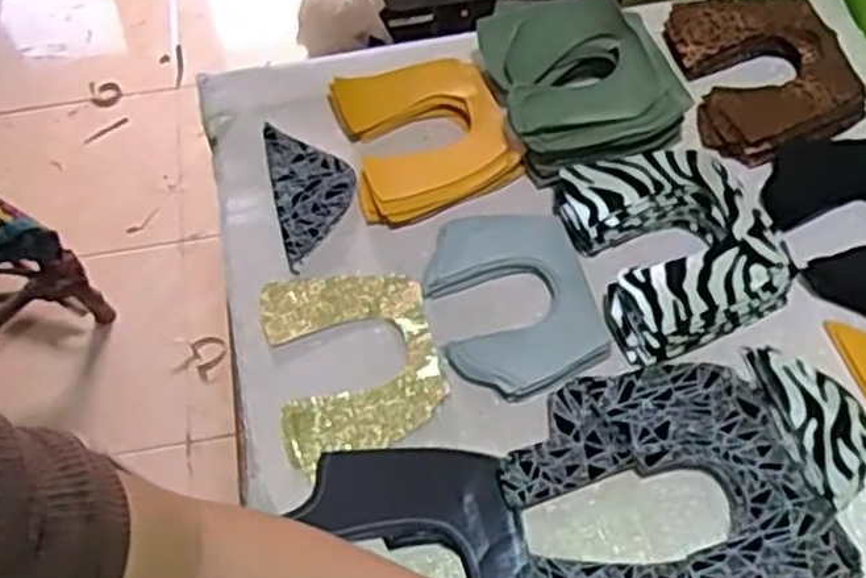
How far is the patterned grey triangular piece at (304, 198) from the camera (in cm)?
76.8
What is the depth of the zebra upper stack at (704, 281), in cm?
69.3
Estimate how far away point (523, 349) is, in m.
0.679
